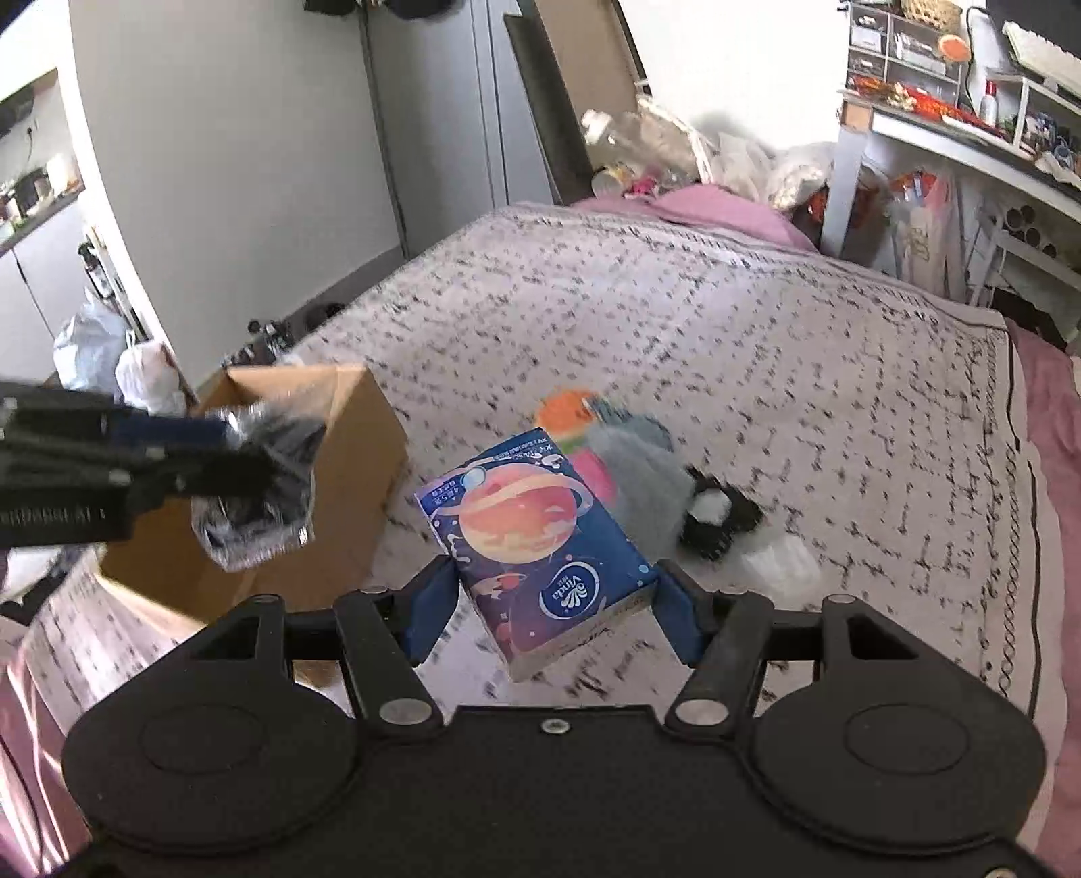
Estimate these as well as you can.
> Is the blue tissue pack at pixel (546, 565)'s width bigger than 6 cm? Return JSON.
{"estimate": false}
> Check which of the blue tissue pack at pixel (546, 565) and the cardboard box at pixel (163, 574) is farther from the camera. Return JSON.
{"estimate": "cardboard box"}
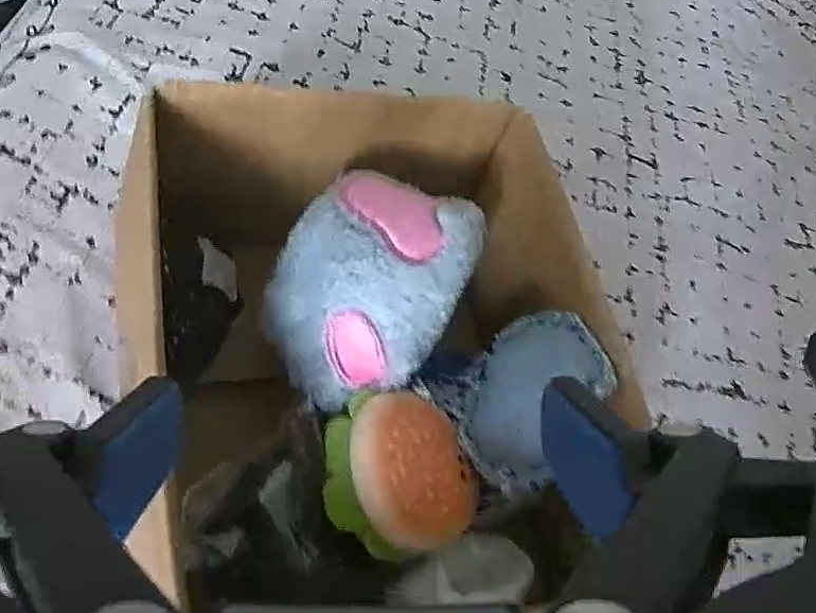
> Is the plush hamburger at pixel (398, 478)'s width bigger than 2 cm? Return JSON.
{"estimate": true}
> Check which of the cardboard box at pixel (233, 162) and the plush hamburger at pixel (398, 478) is farther from the camera. Return JSON.
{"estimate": "cardboard box"}
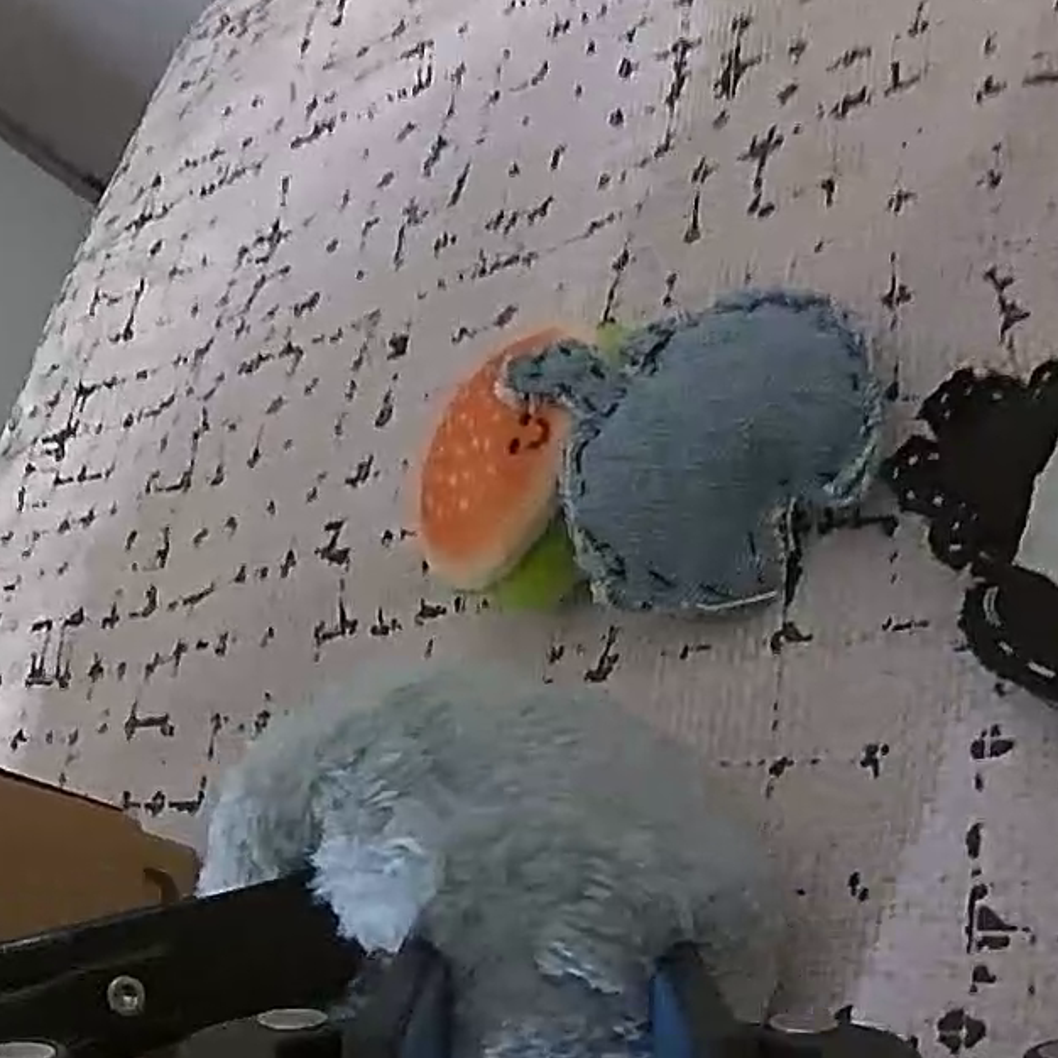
> Is the grey plush at pixel (737, 419)'s width bigger than 3 cm? Return JSON.
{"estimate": true}
